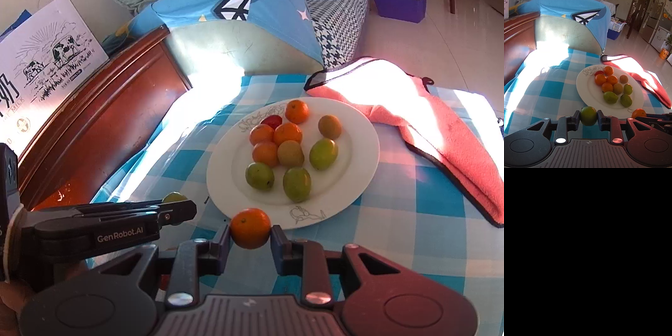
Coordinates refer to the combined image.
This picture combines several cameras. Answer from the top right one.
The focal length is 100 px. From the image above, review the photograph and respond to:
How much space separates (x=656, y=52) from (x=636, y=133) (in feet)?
9.084

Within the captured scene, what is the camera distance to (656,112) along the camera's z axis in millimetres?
243

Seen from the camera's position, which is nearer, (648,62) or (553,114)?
(553,114)

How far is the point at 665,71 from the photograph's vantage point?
4.441 feet

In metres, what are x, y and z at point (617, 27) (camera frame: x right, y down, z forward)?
(0.506, -0.995, 1.416)

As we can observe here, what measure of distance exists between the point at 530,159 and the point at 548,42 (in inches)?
17.30

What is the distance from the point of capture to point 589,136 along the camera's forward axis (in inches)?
6.84

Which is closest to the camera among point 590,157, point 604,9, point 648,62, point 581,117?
point 590,157

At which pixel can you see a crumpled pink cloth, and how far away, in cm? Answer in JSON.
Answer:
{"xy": [647, 82], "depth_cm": 30.4}

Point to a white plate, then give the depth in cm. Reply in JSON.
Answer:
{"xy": [584, 87], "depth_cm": 24.8}

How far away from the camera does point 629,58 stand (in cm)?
37.4

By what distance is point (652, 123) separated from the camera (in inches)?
4.30

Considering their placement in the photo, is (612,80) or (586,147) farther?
(612,80)

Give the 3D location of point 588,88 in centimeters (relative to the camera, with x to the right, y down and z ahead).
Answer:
(0.2, 1.3, 25.4)

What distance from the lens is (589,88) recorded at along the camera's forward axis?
25.4 cm

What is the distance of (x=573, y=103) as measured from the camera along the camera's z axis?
0.726 ft

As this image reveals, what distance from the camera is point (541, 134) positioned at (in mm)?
62

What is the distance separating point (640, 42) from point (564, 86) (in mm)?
2715

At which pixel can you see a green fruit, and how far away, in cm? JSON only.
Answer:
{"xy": [588, 115], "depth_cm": 13.0}

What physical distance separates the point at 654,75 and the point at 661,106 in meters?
0.194
